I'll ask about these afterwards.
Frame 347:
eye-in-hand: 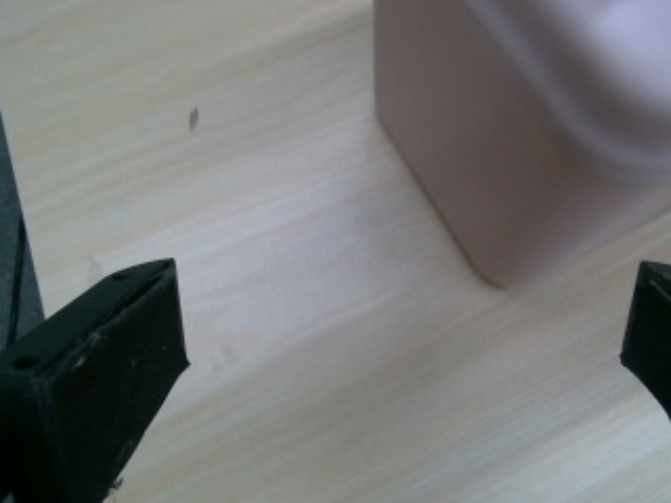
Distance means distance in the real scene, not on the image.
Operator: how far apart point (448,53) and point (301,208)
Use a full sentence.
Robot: Point (448,53) and point (301,208) are 12.2cm apart.
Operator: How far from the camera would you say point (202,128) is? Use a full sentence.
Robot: Point (202,128) has a depth from the camera of 28.6cm.
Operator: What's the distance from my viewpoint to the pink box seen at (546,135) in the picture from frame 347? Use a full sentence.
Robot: The camera is separated from the pink box seen at (546,135) in the picture from frame 347 by 13.6cm.
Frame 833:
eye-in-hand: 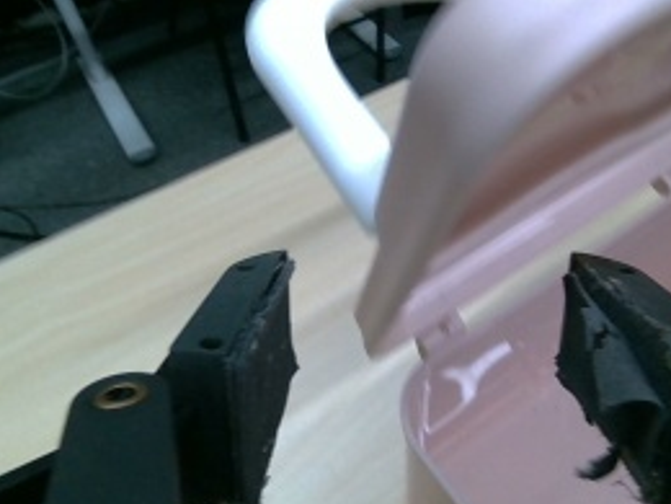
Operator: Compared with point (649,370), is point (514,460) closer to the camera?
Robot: no
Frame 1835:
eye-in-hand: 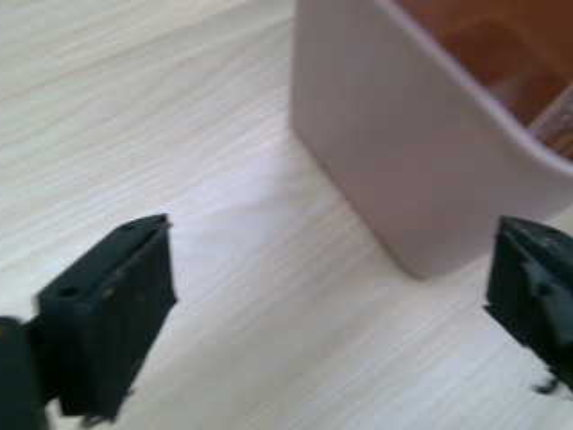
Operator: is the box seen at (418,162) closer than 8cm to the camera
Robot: no
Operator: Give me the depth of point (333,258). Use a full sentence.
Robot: Measured from the camera, point (333,258) is 22.5cm away.
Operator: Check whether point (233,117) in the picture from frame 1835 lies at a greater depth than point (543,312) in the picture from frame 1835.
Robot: yes
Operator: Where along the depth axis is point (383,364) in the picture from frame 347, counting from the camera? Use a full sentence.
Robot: Point (383,364) in the picture from frame 347 sits 22.9cm from the camera.
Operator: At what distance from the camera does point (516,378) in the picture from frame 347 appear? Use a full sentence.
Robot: The range from the camera to point (516,378) in the picture from frame 347 is 22.1cm.
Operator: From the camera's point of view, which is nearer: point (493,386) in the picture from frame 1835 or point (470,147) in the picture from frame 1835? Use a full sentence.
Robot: Of point (470,147) in the picture from frame 1835 and point (493,386) in the picture from frame 1835, the one nearer the lens is point (470,147) in the picture from frame 1835.
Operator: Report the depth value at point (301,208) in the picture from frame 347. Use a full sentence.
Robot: The range from the camera to point (301,208) in the picture from frame 347 is 26.2cm.
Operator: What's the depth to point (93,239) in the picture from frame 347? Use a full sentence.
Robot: Point (93,239) in the picture from frame 347 has a depth from the camera of 26.5cm.
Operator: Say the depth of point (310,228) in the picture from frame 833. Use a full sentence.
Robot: The z-distance from the camera to point (310,228) in the picture from frame 833 is 42.9cm.
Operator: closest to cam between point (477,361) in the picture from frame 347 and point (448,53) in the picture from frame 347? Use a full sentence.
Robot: Of point (477,361) in the picture from frame 347 and point (448,53) in the picture from frame 347, nearest the camera position is point (448,53) in the picture from frame 347.
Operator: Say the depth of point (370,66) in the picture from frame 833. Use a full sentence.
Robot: From the lens, point (370,66) in the picture from frame 833 is about 163.7cm away.
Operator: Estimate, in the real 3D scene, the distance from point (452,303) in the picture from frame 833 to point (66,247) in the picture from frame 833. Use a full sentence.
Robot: The distance separating point (452,303) in the picture from frame 833 and point (66,247) in the picture from frame 833 is roughly 33.5cm.
